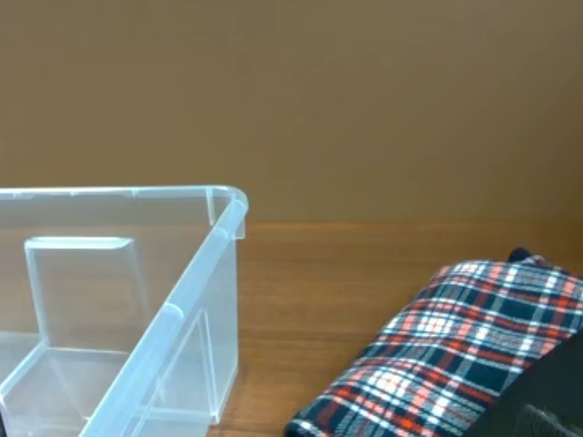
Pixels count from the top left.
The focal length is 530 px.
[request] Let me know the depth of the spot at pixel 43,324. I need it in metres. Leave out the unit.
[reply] 0.423
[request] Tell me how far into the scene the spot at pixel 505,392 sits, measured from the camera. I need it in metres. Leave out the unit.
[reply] 0.291
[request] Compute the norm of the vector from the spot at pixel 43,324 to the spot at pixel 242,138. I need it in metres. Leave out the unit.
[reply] 0.289
